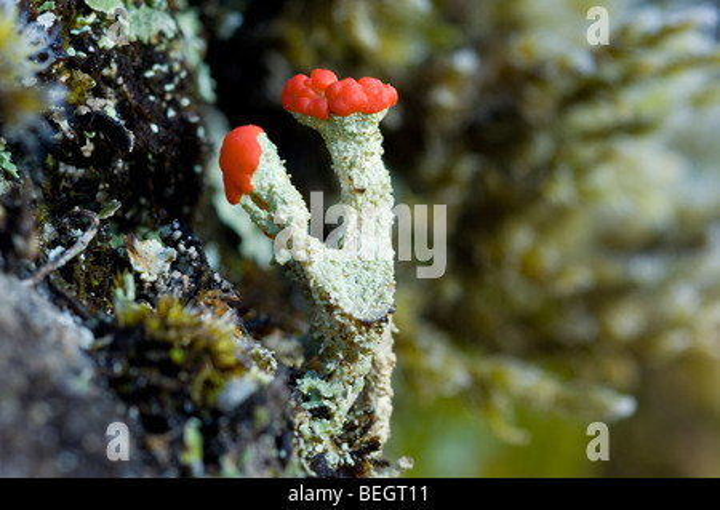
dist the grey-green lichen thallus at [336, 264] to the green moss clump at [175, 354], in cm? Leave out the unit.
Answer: 1.1
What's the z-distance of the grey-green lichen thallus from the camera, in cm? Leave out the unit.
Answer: 5.3
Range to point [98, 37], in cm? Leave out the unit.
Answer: 5.6
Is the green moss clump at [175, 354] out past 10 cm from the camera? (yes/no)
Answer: No
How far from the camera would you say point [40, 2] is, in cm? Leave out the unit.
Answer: 5.3
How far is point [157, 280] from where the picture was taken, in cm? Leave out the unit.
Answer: 5.3
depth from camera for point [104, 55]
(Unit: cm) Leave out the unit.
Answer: 5.7
